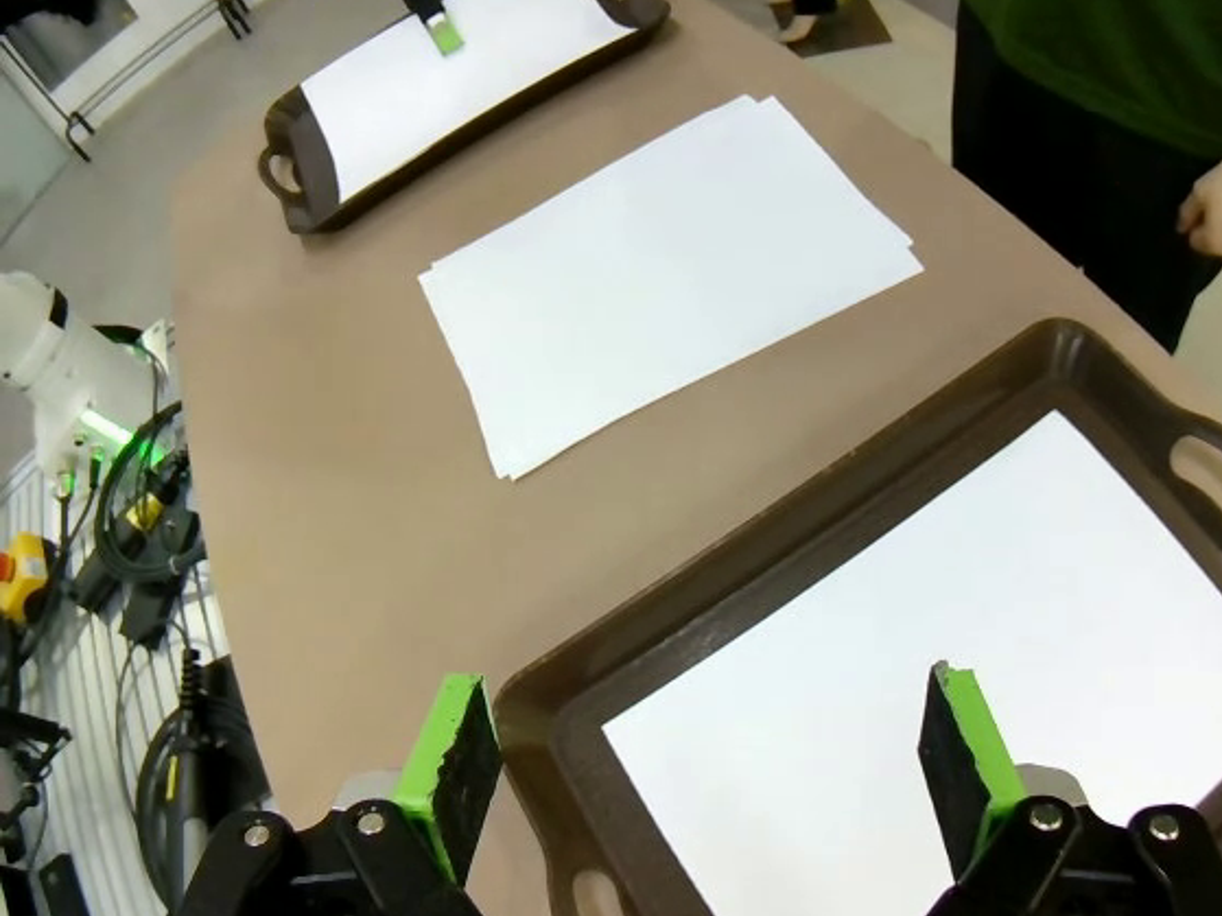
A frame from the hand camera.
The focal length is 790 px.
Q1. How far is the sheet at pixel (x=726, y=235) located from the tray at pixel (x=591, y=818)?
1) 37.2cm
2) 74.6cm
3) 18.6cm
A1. 1

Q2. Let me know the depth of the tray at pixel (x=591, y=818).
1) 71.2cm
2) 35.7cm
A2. 2

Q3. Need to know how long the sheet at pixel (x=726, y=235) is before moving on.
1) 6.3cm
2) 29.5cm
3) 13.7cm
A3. 2

